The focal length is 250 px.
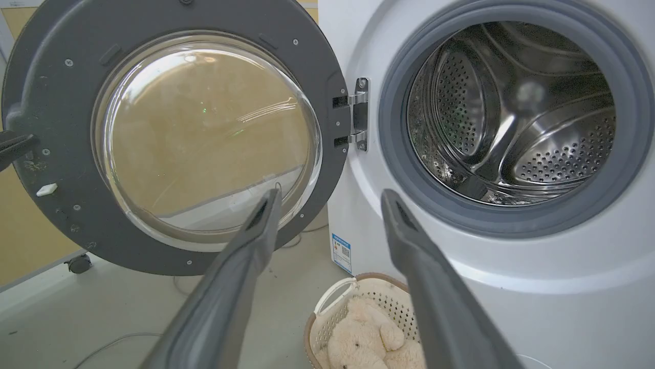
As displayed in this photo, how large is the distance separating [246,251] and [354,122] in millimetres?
434

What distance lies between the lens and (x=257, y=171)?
1.250 ft

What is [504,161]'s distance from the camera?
0.672 metres

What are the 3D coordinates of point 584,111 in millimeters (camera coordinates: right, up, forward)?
(565, 155, 520)

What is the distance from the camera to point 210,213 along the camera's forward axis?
0.367m

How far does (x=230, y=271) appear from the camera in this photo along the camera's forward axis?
72 mm

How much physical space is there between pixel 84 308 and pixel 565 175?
4.294 feet

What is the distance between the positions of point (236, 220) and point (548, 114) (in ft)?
2.362

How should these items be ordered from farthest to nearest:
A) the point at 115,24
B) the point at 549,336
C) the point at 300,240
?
the point at 300,240, the point at 549,336, the point at 115,24

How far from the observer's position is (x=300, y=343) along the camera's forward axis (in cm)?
57.6

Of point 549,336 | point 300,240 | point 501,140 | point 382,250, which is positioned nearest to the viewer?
point 549,336

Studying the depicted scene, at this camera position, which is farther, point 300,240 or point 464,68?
point 300,240

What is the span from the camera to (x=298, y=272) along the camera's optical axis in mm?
771

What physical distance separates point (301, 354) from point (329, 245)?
0.366 m

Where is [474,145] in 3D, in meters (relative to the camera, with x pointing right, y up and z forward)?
(0.425, 0.107, 0.713)

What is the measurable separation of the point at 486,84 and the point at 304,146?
544 millimetres

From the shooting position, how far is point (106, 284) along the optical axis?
0.744 metres

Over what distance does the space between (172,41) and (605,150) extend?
81.7cm

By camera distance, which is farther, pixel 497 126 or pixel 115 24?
pixel 497 126

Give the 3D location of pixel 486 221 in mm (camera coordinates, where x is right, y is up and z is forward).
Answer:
(254, -61, 392)

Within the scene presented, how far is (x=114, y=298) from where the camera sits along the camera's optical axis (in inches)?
27.54

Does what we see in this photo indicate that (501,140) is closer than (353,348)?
No

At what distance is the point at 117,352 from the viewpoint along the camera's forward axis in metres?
0.559
